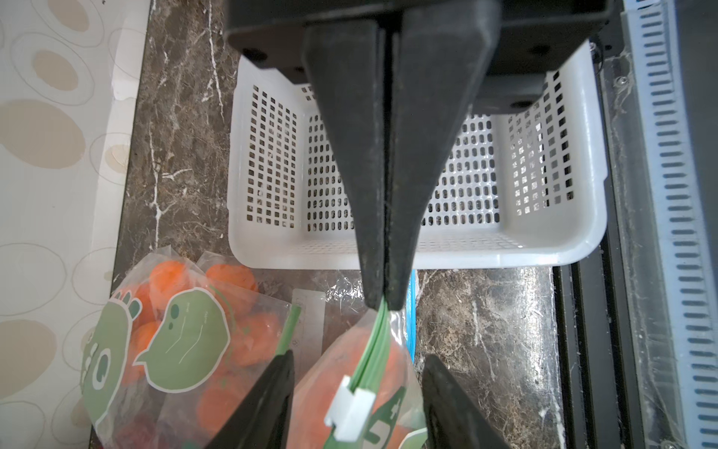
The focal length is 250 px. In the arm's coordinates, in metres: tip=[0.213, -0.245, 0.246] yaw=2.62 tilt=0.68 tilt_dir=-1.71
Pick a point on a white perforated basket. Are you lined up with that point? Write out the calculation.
White perforated basket: pixel (517, 208)
Going straight down, the gripper lands at: (356, 365)
Gap right in the picture ≈ 0.122 m
Gap up in the picture ≈ 0.094 m
Picture right, in the arm's axes = (cos(yaw), sin(yaw)) = (cos(2.62), sin(2.62)) = (-0.867, 0.498)
Picture up, in the arm's axes = (-sin(yaw), cos(yaw)) = (-0.498, -0.867)
Move = gap right × picture right + gap up × picture up = 0.122 × (-0.867, 0.498) + 0.094 × (-0.498, -0.867) = (-0.153, -0.021) m
New position = tip + move = (0.213, -0.245) + (-0.153, -0.021) = (0.060, -0.266) m
Distance to move = √((-0.153)² + (-0.021)²) = 0.154 m
Lined up (within 0.02 m)? 0.154 ≥ 0.02, so no
